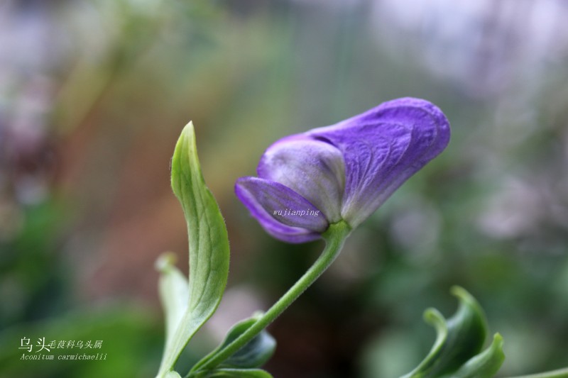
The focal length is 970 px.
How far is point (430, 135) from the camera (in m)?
0.14
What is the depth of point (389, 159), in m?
0.14
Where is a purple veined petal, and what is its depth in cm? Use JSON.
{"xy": [384, 150], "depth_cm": 13.8}
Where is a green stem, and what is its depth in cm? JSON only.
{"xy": [287, 298], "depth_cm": 12.2}
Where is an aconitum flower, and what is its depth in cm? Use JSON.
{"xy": [341, 168], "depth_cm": 14.0}
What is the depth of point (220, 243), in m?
0.13
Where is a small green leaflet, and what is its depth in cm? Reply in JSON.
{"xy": [200, 252], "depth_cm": 12.9}
